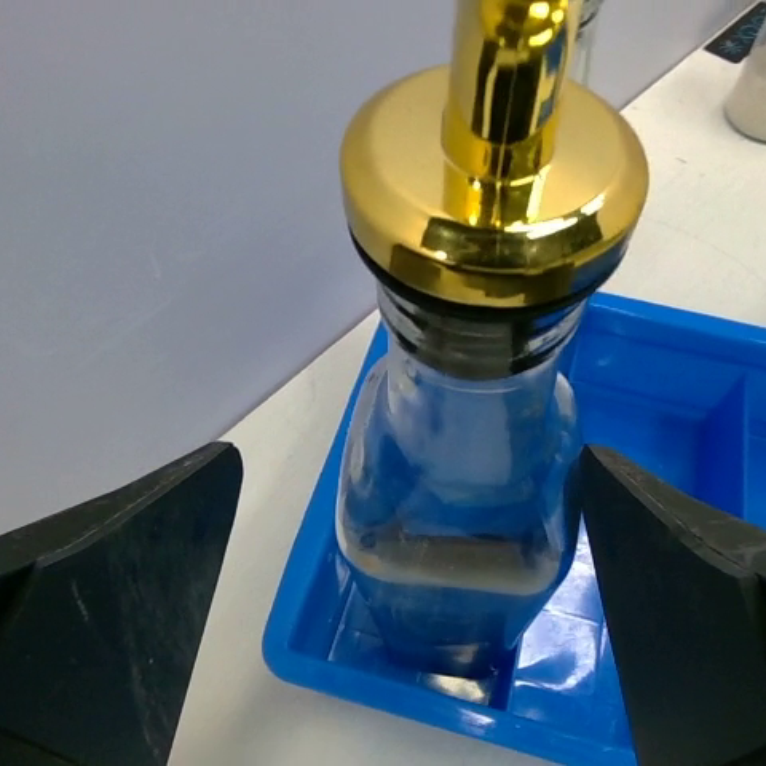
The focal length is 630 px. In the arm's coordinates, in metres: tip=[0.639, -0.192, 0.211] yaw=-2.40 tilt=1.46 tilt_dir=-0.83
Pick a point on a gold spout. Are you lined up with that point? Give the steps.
Gold spout: pixel (497, 200)
Where the gripper would land if lowered vertically: (405, 459)
Error right in the picture ~ 0.015 m
Error up in the picture ~ -0.014 m (measured parallel to the ground, though from here the point appears above the landing spot)
Picture right, in the arm's axes = (cos(yaw), sin(yaw)) = (cos(-2.40), sin(-2.40)) = (-0.737, -0.675)
Picture up, in the arm's axes = (-sin(yaw), cos(yaw)) = (0.675, -0.737)
Move = error right * picture right + error up * picture up = 0.015 * (-0.737, -0.675) + (-0.014) * (0.675, -0.737) = (-0.021, 0.000) m
New position = tip + move = (0.639, -0.192) + (-0.021, 0.000) = (0.618, -0.192) m
Distance to move = sqrt((-0.021)**2 + 0.000**2) = 0.021 m
Lined up (within 0.02 m)? 0.021 >= 0.02, so no
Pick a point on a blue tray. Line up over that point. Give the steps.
Blue tray: pixel (679, 446)
Where the gripper would land if lowered vertically: (405, 459)
Error right in the picture ~ 0.142 m
Error up in the picture ~ 0.095 m
Picture right, in the arm's axes = (cos(yaw), sin(yaw)) = (cos(-2.40), sin(-2.40)) = (-0.737, -0.675)
Picture up, in the arm's axes = (-sin(yaw), cos(yaw)) = (0.675, -0.737)
Move = error right * picture right + error up * picture up = 0.142 * (-0.737, -0.675) + 0.095 * (0.675, -0.737) = (-0.041, -0.166) m
New position = tip + move = (0.639, -0.192) + (-0.041, -0.166) = (0.598, -0.358) m
Distance to move = sqrt((-0.041)**2 + (-0.166)**2) = 0.171 m
Lined up already (within 0.02 m)? 0.171 >= 0.02, so no
